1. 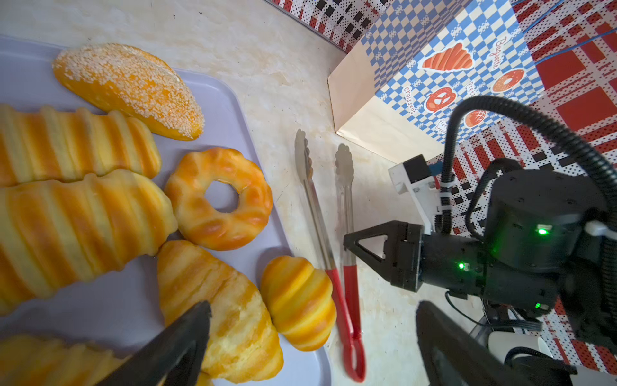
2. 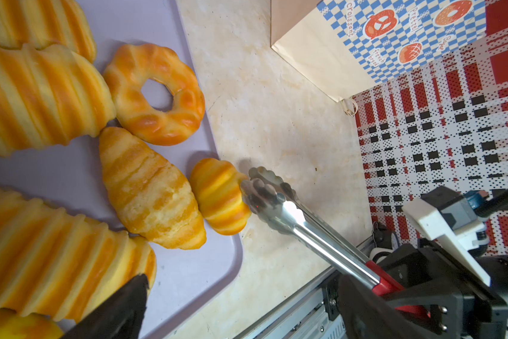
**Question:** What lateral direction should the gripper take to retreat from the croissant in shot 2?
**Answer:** right

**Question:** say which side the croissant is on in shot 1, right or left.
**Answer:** left

